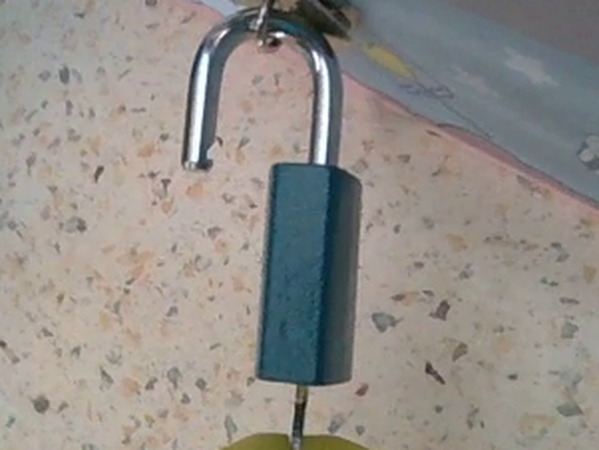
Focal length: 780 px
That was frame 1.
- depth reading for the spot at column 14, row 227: 171 mm
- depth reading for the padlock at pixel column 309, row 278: 87 mm
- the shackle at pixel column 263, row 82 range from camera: 156 mm
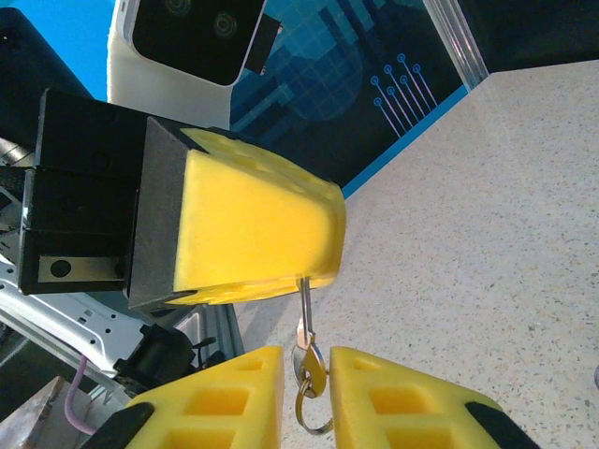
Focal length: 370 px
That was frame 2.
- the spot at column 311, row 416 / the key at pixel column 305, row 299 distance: 363 mm
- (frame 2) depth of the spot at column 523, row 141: 521 mm
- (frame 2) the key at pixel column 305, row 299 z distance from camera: 89 mm
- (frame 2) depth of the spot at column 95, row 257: 129 mm
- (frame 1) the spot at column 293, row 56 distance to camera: 155 mm
